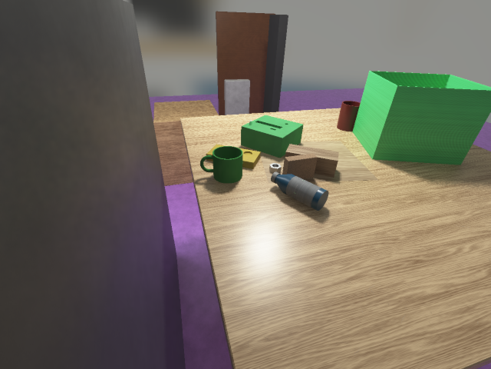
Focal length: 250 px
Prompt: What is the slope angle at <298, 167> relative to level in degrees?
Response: Approx. 90 deg.

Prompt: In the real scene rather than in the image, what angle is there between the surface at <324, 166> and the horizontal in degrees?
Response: Approx. 90 deg.

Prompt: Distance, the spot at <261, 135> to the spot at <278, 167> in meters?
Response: Approx. 0.152 metres.

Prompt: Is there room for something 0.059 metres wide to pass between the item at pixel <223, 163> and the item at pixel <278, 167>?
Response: Yes.

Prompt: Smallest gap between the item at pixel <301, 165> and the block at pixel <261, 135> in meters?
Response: Approx. 0.118 metres.

